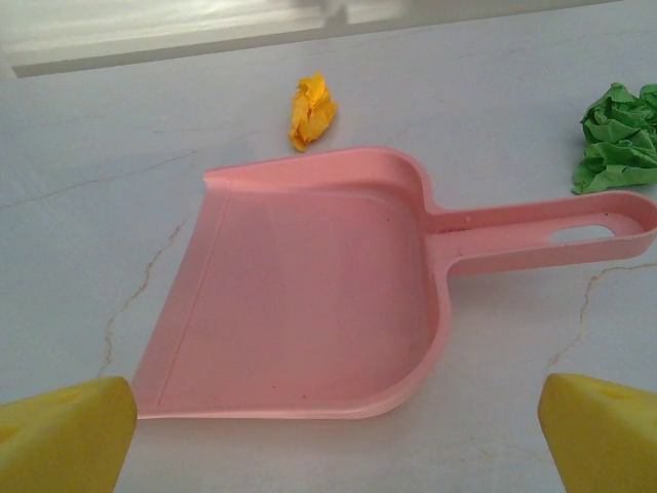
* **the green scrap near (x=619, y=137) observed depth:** 8.4 inches
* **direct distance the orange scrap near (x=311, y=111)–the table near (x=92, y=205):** 5.8 inches
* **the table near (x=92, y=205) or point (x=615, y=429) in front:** Point (x=615, y=429)
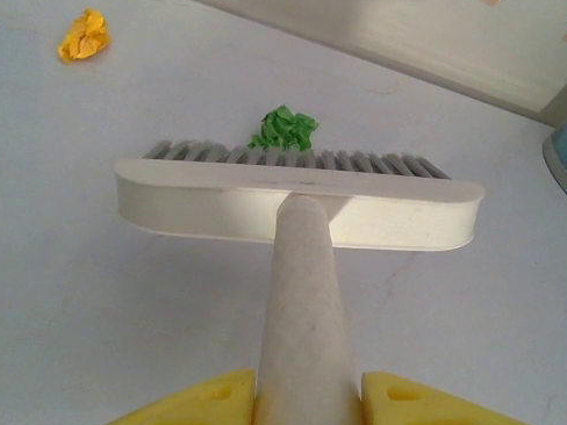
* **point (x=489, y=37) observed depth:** 25.0 inches
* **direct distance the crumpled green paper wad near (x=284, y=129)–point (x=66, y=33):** 8.2 inches
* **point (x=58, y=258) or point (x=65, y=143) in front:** Point (x=58, y=258)
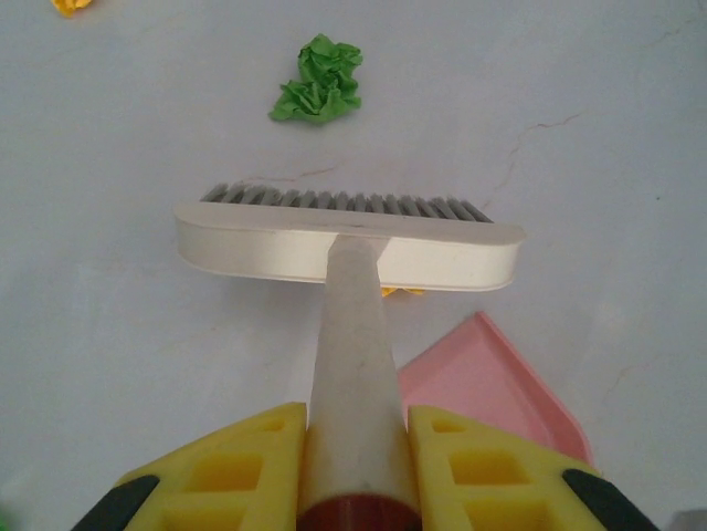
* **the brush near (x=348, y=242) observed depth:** 6.8 inches
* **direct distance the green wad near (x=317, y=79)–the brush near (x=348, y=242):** 7.6 inches
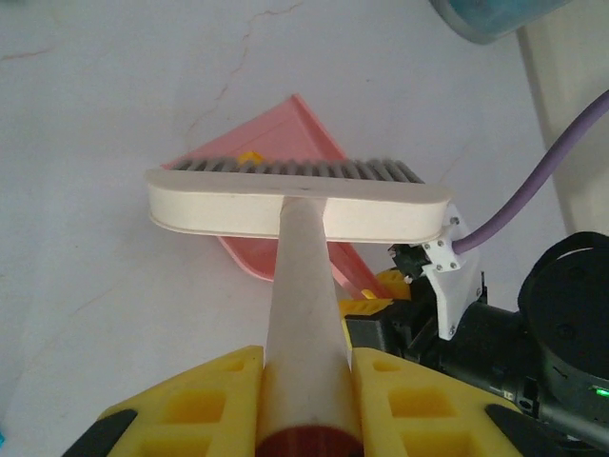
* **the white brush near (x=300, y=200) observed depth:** 7.0 inches
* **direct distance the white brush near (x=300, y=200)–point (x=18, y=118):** 7.7 inches
